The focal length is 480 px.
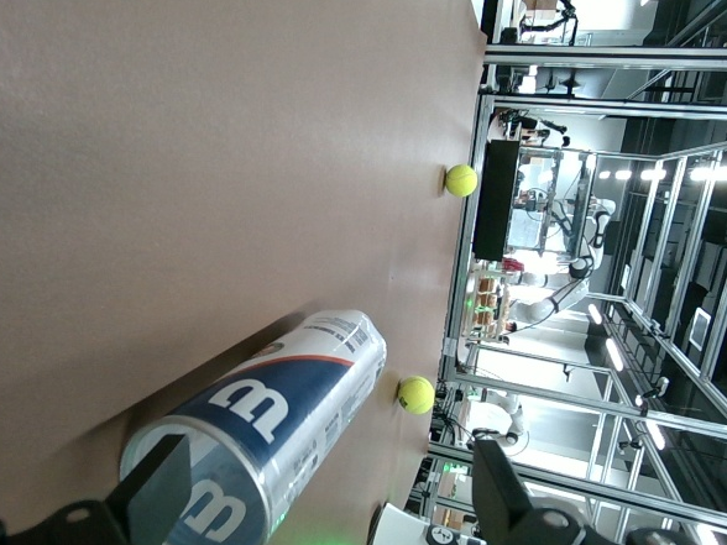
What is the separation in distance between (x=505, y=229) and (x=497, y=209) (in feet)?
0.284

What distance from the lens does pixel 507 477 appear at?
124 mm

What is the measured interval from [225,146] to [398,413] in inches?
29.57

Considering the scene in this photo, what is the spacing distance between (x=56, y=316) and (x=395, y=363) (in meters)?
0.663

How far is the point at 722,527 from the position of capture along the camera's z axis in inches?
50.90

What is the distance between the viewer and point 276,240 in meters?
0.327

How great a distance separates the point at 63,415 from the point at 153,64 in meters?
0.143

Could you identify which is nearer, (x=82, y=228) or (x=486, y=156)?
(x=82, y=228)

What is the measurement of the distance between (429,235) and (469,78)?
449 mm

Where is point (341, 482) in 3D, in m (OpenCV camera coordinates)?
(-0.026, 0.257, 0.577)

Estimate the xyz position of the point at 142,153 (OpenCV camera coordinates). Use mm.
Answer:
(-91, -49, 198)

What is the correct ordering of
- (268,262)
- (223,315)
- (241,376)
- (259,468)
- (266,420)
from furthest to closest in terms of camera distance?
(268,262)
(223,315)
(241,376)
(266,420)
(259,468)

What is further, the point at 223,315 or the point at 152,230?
the point at 223,315

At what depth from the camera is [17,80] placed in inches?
5.71

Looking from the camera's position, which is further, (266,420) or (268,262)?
(268,262)

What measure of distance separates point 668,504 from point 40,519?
1.601 metres

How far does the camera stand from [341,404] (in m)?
0.289

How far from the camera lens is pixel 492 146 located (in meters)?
1.913

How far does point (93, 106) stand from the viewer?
0.563 ft

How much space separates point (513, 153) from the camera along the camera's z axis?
1.864 meters

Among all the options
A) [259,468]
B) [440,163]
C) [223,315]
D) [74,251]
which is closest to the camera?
[74,251]

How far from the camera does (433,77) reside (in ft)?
2.451

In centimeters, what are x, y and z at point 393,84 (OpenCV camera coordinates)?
(3.4, -21.1, 54.3)
